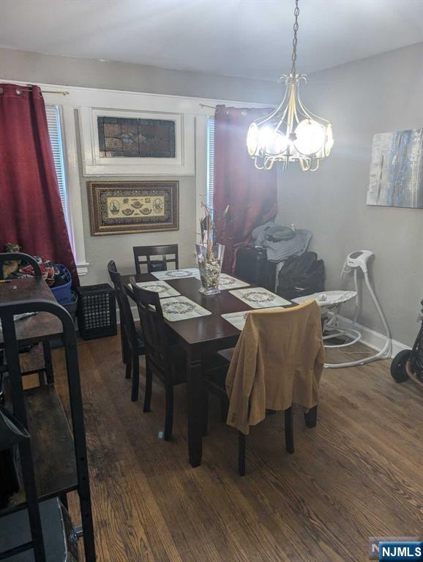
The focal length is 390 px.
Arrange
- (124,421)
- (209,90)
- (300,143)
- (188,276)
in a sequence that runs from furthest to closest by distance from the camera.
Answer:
(209,90)
(188,276)
(124,421)
(300,143)

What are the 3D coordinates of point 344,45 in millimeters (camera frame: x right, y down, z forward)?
(1041, -1850, 3049)

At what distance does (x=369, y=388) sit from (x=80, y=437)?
2458 millimetres

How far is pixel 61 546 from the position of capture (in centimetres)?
109

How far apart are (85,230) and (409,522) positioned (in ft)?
10.9

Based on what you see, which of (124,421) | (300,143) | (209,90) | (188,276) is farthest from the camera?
(209,90)

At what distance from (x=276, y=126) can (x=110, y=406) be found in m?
2.11

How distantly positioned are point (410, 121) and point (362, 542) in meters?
2.92

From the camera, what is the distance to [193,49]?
3.16 m

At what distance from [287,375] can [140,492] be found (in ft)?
3.14

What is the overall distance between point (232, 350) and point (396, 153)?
2.11 m

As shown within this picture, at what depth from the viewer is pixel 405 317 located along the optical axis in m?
3.33

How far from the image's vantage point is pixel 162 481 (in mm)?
2045

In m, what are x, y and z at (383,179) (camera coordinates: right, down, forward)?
(1.47, -0.87, 3.32)

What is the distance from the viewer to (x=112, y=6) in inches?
91.1

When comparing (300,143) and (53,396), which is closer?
(53,396)

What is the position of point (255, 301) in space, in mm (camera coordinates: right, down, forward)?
(296, 134, 2600)

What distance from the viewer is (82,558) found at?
1.64 m

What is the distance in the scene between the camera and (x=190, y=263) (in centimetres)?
439

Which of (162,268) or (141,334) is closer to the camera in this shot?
(141,334)

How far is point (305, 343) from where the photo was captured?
203cm

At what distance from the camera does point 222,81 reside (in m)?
4.07
